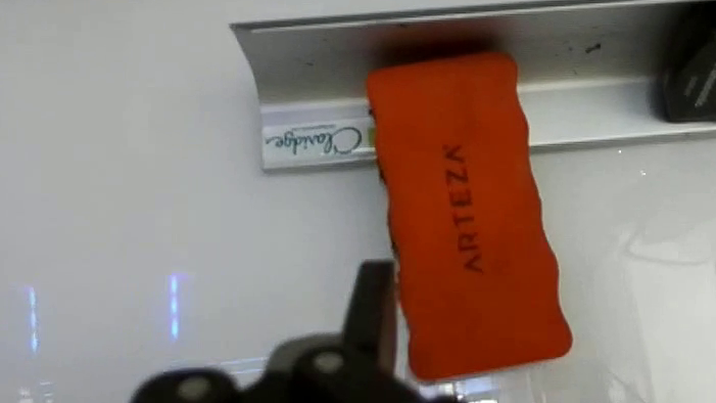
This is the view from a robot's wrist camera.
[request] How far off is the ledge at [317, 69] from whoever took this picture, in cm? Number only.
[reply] 27.3
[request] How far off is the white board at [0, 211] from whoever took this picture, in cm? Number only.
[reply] 30.6
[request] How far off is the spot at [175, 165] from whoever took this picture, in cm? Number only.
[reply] 30.2
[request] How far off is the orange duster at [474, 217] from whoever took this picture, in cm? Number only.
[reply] 25.2
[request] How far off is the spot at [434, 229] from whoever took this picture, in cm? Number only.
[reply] 25.4
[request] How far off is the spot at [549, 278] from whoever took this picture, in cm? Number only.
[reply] 24.4
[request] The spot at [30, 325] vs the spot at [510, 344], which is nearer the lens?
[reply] spot at [510, 344]
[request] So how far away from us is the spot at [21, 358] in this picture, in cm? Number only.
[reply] 29.2
